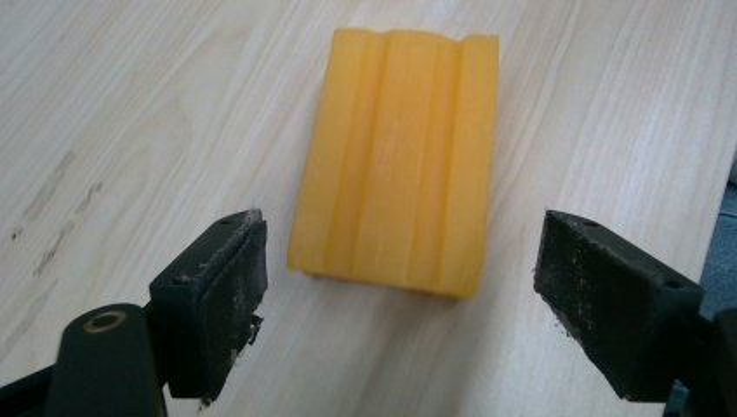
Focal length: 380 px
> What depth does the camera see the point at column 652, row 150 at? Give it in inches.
The camera is 6.5 inches from the point at column 652, row 150.
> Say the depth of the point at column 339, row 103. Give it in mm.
The camera is 151 millimeters from the point at column 339, row 103.
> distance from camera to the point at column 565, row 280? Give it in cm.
Close to 8.8 centimeters.
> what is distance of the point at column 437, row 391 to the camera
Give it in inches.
It's roughly 5.9 inches from the lens.
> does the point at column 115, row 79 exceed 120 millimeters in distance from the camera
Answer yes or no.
yes
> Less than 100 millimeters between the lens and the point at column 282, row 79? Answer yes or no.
no
